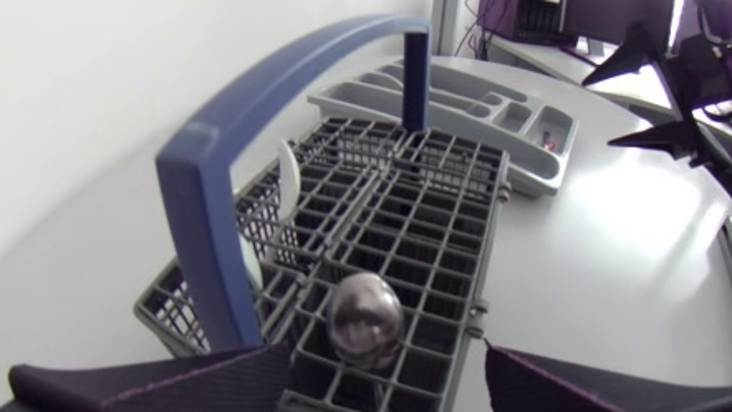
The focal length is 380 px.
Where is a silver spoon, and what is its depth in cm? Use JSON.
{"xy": [363, 318], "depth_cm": 11.8}
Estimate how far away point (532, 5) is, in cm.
110.8
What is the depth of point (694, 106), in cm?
25.9
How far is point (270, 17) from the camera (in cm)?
62.9
